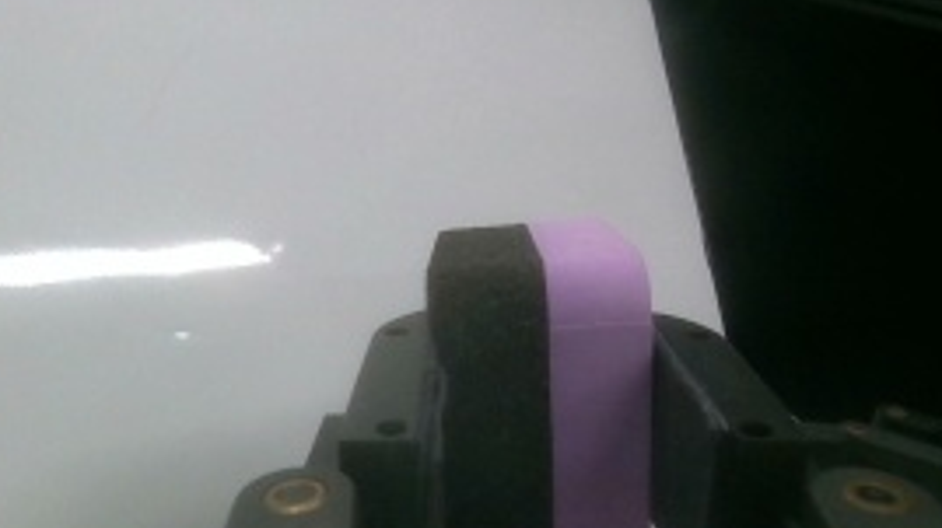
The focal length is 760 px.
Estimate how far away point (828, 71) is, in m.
0.575
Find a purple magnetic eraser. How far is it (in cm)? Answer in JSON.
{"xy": [600, 326], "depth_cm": 9.7}
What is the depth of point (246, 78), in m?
0.216
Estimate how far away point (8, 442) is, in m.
0.161
